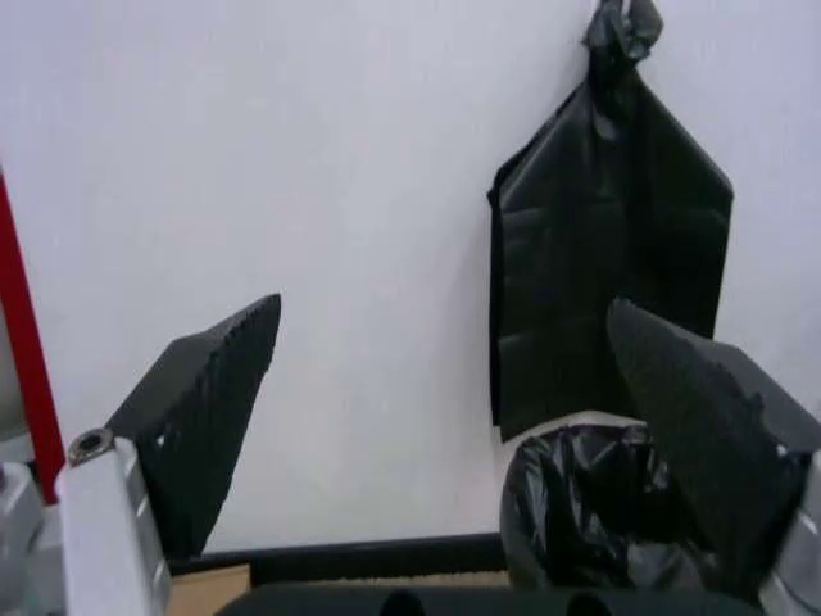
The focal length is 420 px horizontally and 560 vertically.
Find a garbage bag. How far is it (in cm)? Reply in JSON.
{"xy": [611, 205], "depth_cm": 55.0}
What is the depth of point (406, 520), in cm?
65.1
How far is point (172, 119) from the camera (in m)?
0.500
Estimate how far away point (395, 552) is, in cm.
65.7
